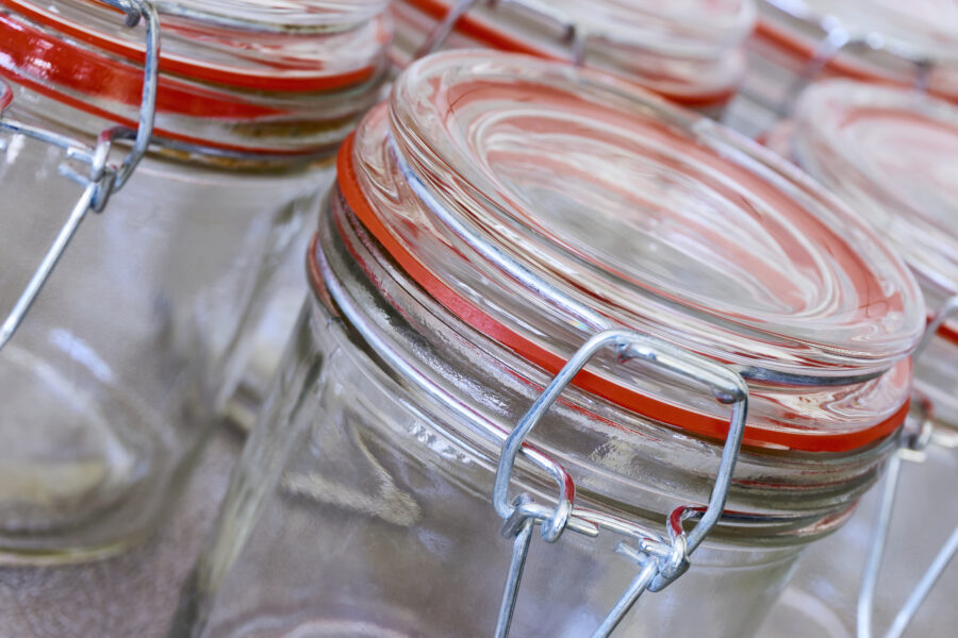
The distance between the lens and the glass lid at (628, 247) is 24.5 cm.
In this image, the spot at (7, 380) is behind the spot at (552, 450) by roughly 8.0 cm.
Measured point to point, the spot at (7, 380) and the glass lid at (628, 247) are 12.1 cm apart.
From the spot at (552, 450) to the spot at (150, 290) it is 9.7 cm.
From where the picture was taken, the spot at (1, 393) is about 30.2 cm away.
The distance from the camera to the spot at (150, 290) is 29.2 cm.
